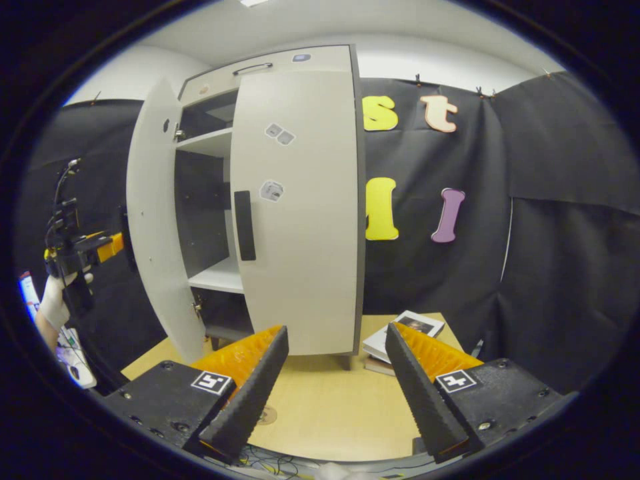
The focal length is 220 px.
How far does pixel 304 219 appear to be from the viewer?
39.2 centimetres

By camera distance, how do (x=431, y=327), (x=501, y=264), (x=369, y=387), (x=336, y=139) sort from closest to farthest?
(x=336, y=139)
(x=369, y=387)
(x=431, y=327)
(x=501, y=264)

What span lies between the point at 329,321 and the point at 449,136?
38.91 inches

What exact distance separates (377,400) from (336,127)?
0.78 meters

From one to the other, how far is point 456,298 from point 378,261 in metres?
0.51

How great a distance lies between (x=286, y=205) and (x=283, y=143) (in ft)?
0.45

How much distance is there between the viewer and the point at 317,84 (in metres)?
0.32

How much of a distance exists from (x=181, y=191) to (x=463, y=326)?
4.904 feet

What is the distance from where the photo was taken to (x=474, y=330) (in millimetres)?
911

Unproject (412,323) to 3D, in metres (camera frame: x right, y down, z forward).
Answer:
(0.320, 0.329, 0.641)

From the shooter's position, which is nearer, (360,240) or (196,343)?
(360,240)

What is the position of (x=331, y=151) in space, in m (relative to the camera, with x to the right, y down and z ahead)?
(0.019, -0.187, 0.362)

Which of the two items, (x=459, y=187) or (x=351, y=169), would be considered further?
(x=459, y=187)

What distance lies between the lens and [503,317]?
74.3 cm

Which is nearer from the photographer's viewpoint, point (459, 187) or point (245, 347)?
point (245, 347)

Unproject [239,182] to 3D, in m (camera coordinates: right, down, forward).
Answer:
(-0.153, -0.123, 0.368)

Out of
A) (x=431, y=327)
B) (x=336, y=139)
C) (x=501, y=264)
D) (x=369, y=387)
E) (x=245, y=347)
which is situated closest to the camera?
(x=245, y=347)

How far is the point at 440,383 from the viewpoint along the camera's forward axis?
0.06m

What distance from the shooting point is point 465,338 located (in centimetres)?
94.2

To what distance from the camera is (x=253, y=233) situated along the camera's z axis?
37.2cm

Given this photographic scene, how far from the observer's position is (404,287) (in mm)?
964

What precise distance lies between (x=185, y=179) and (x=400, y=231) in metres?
0.87

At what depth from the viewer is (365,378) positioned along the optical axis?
522mm
